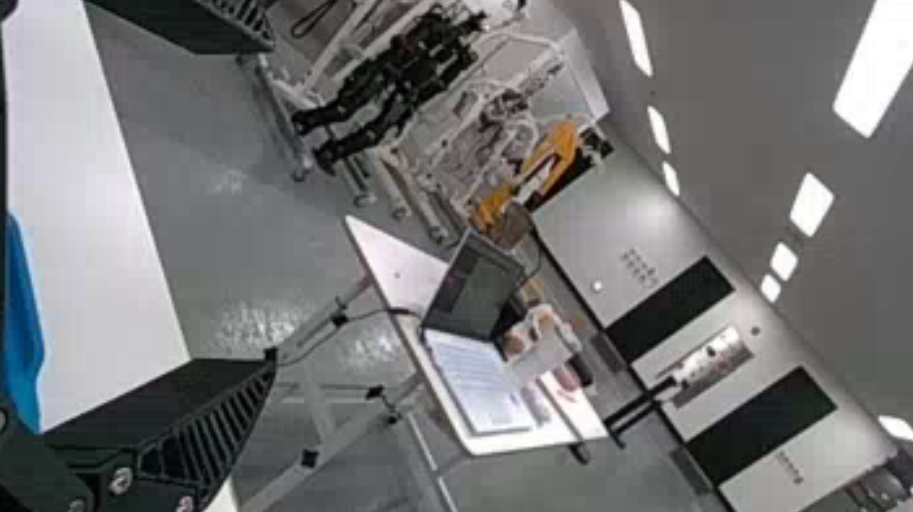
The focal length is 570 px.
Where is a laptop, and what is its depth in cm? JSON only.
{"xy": [485, 276], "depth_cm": 133.3}
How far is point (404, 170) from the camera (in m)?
5.056
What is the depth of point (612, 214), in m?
7.752
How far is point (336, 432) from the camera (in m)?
1.218
